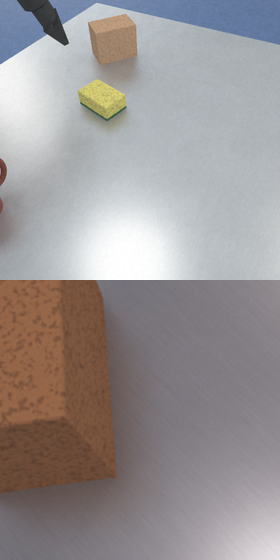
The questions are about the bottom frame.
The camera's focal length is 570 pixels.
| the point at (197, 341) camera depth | 305 mm |
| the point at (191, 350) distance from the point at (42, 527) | 118 mm |
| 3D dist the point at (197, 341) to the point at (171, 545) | 108 mm |
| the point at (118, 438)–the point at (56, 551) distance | 63 mm |
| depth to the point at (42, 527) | 285 mm |
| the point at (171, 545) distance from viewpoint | 272 mm |
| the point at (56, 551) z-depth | 280 mm |
